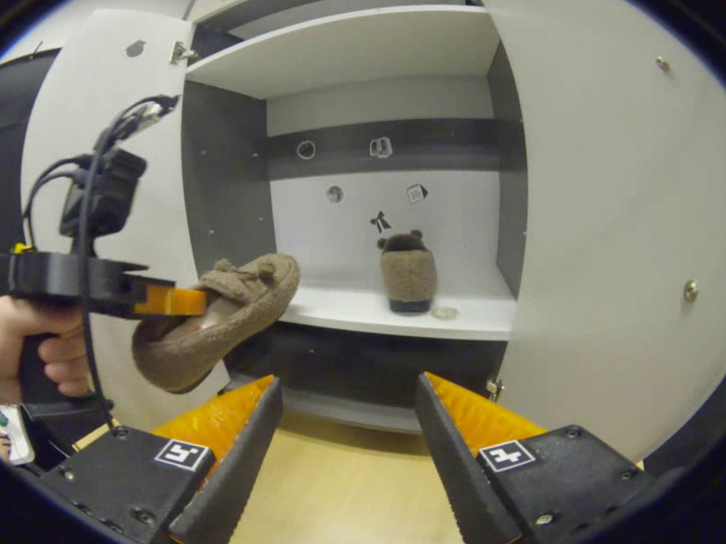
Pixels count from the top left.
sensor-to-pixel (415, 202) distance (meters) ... 0.549
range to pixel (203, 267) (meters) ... 0.444
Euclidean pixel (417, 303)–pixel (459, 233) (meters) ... 0.247
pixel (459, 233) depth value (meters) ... 0.543
